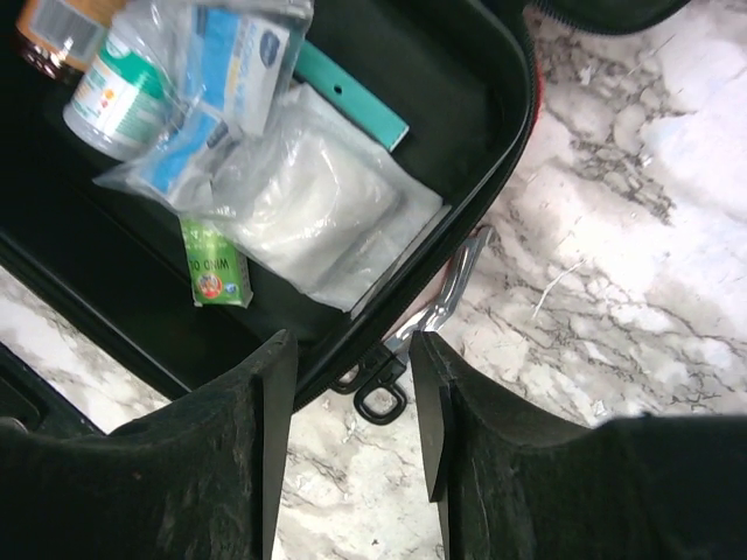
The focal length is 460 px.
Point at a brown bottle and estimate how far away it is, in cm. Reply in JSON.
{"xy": [61, 34], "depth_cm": 22.9}
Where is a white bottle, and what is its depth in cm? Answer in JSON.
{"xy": [118, 107], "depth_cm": 23.1}
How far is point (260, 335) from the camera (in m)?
0.303
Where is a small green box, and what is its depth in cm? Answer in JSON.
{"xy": [218, 271], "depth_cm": 26.7}
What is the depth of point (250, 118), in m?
0.215
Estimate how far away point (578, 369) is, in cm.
27.7
